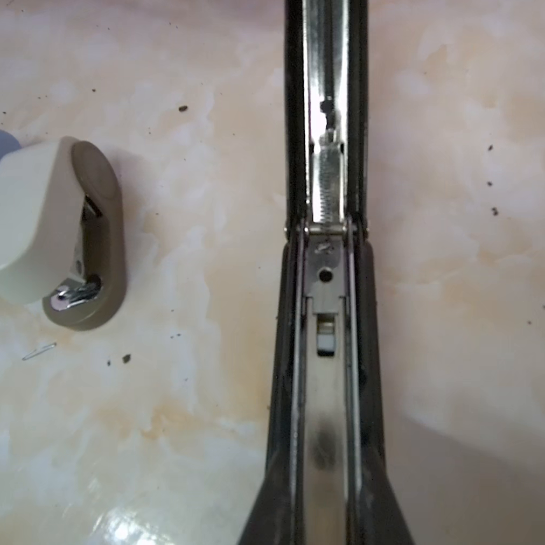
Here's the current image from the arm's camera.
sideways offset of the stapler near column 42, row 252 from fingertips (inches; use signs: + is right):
-3.2
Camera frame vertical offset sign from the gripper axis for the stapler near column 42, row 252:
up
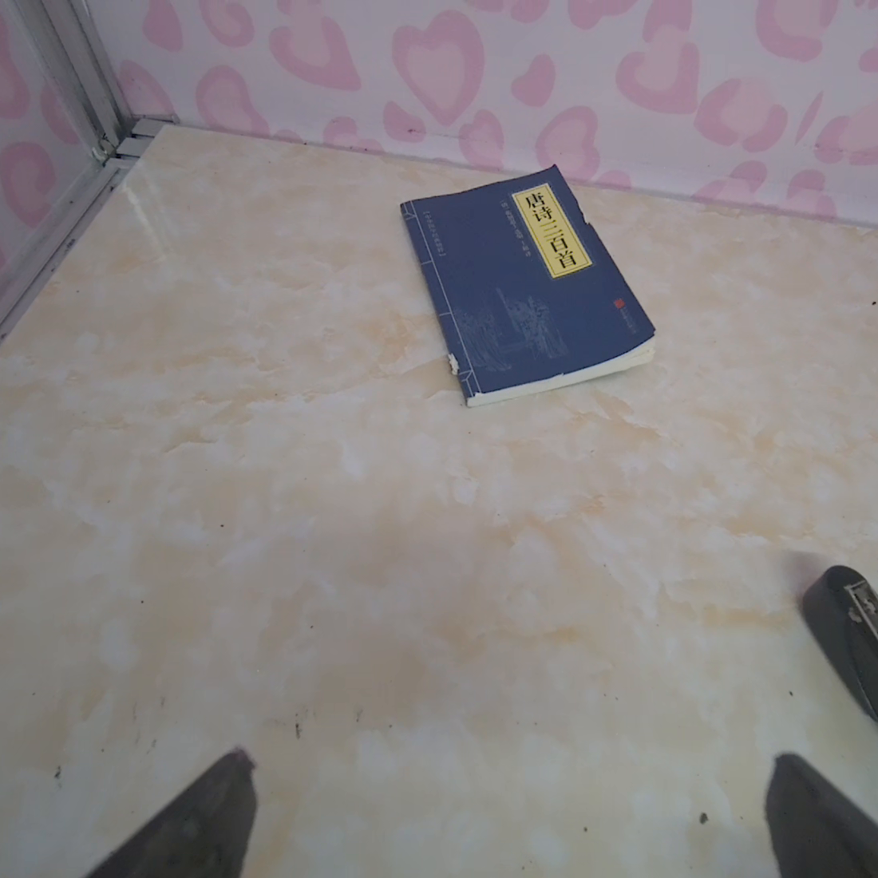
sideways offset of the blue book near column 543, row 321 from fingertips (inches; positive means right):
1.2
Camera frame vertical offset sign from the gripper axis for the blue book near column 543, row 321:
up
